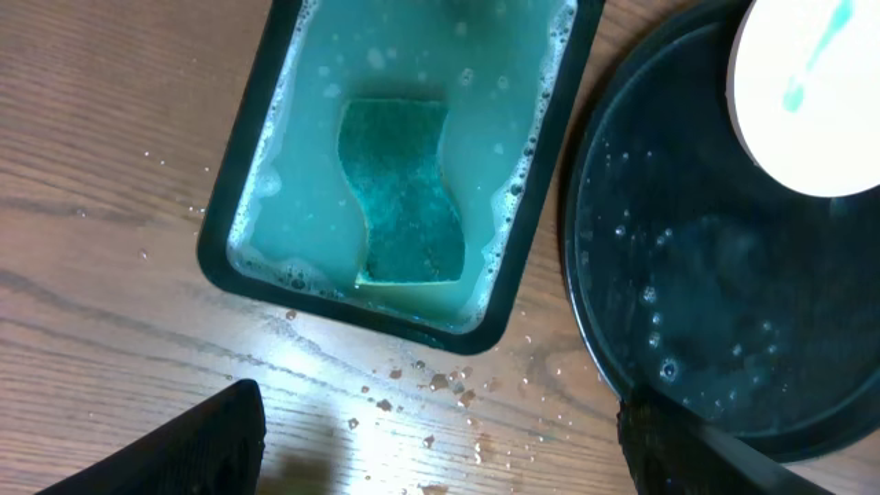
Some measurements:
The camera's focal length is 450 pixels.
| the rectangular tray at x=472, y=343 sideways correction | 2.1 cm to the right |
| left or right from the jaws to the dark green sponge at x=392, y=128 | Left |
| forward gap from fingertips along the approach axis to the dark green sponge at x=392, y=128 | 23.0 cm |
| the rectangular tray at x=472, y=343 forward offset from fingertips along the approach axis | 18.3 cm |
